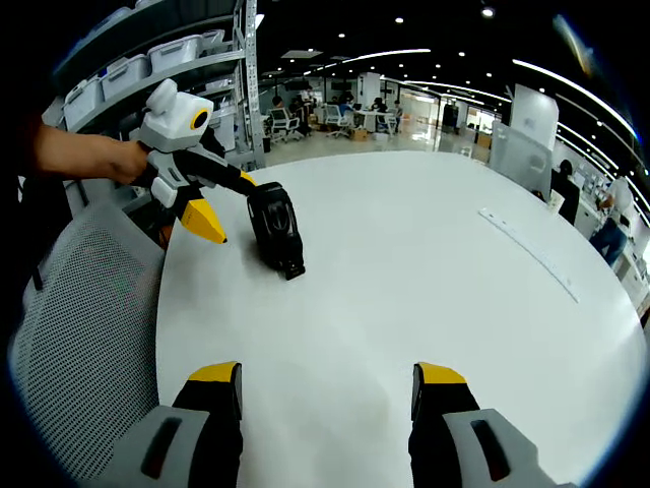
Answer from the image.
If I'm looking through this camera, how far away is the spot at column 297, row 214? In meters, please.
The camera is 0.342 meters from the spot at column 297, row 214.
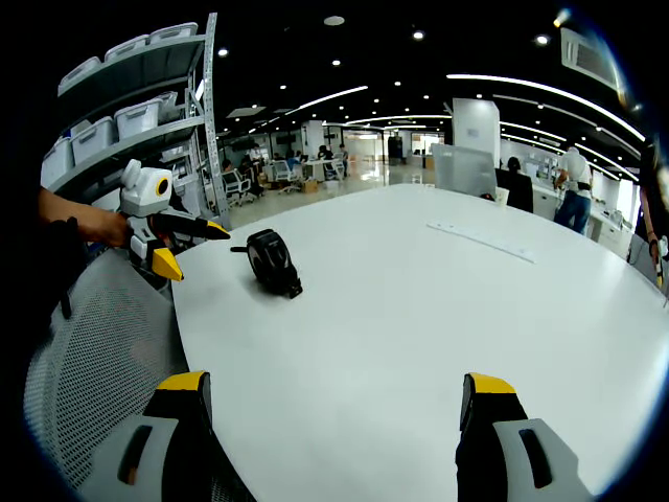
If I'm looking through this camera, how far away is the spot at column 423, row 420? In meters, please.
The camera is 0.145 meters from the spot at column 423, row 420.
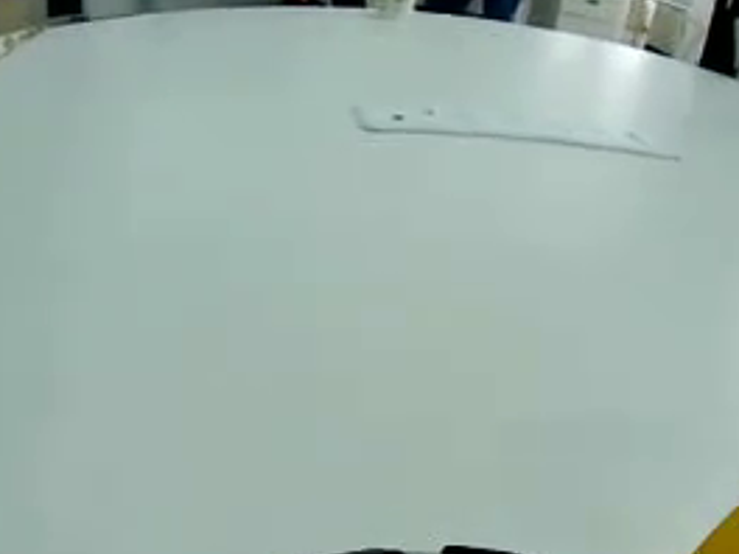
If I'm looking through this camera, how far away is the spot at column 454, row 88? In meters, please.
The camera is 0.581 meters from the spot at column 454, row 88.
